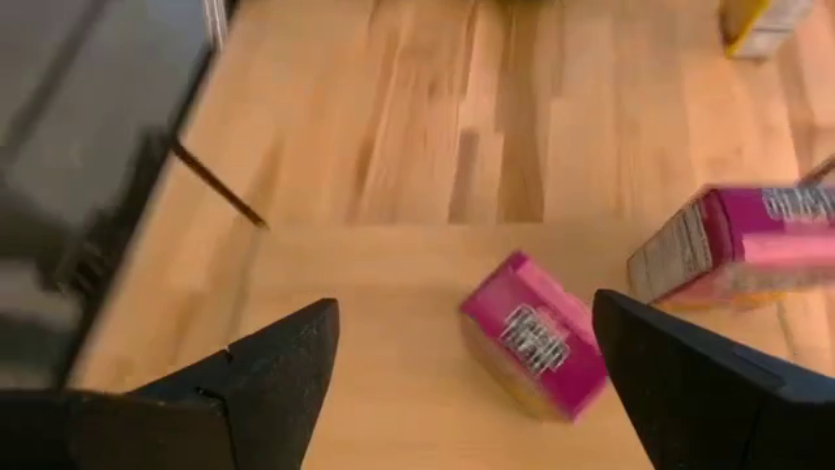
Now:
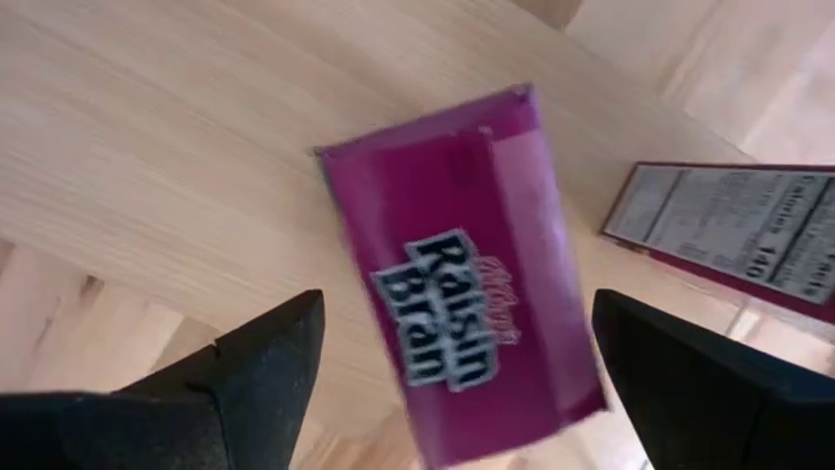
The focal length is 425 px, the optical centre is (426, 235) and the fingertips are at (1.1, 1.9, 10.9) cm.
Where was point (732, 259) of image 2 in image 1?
[681, 275]
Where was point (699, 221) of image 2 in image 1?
[663, 269]
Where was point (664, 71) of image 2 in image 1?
[616, 205]
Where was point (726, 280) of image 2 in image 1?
[686, 286]
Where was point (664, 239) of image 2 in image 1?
[657, 289]
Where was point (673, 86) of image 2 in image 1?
[626, 210]
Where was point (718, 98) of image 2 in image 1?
[658, 199]
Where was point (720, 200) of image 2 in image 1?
[663, 253]
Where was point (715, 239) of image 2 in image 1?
[672, 271]
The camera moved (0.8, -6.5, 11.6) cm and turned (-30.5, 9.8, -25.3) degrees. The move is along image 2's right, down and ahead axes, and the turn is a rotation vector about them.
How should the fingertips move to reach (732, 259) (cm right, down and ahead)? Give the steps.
Match in image 1: (681, 275)
Lens distortion: small
With the camera's turn undone = (681, 275) rotated by (30.5, -9.8, 25.3) degrees = (607, 140)
Parallax in x = 607 − 732 = -125 px
Pixels from centre = 607 − 426 = 181 px
Depth = (focal length × move right − pixels from centre × move ahead) ÷ parallax = (425 × 0.8 − 181 × 11.6) ÷ (-125) = (340 − 2099.6) ÷ (-125) = -1759.6 ÷ (-125) = 14.1 cm
Right of the camera = (x − centre x) × depth ÷ focal length = (732 − 426) × 14.1 ÷ 425 = 10.2 cm
Down from the camera = (y − centre y) × depth ÷ focal length = (259 − 235) × 14.1 ÷ 425 = 0.8 cm
Offset = (right, down, depth) − fingertips = (10.2, 0.8, 14.1) − (1.1, 1.9, 10.9) = (9.1, -1.1, 3.2) cm
Would closing now pinch that exact spot? no
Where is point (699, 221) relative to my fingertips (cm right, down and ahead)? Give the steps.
Match in image 1: (663, 269)
Lens distortion: small
With the camera's turn undone = (663, 269) rotated by (30.5, -9.8, 25.3) degrees = (597, 128)
Parallax in x = 597 − 699 = -102 px
Pixels from centre = 597 − 426 = 171 px
Depth = (focal length × move right − pixels from centre × move ahead) ÷ parallax = (425 × 0.8 − 171 × 11.6) ÷ (-102) = (340 − 1983.6) ÷ (-102) = -1643.6 ÷ (-102) = 16.1 cm
Right of the camera ≈ 10.5 cm
Down from the camera ≈ -0.5 cm
Offset = (right, down, depth) − fingertips = (10.5, -0.5, 16.1) − (1.1, 1.9, 10.9) = (9.4, -2.4, 5.2) cm
Would closing now pinch that exact spot? no
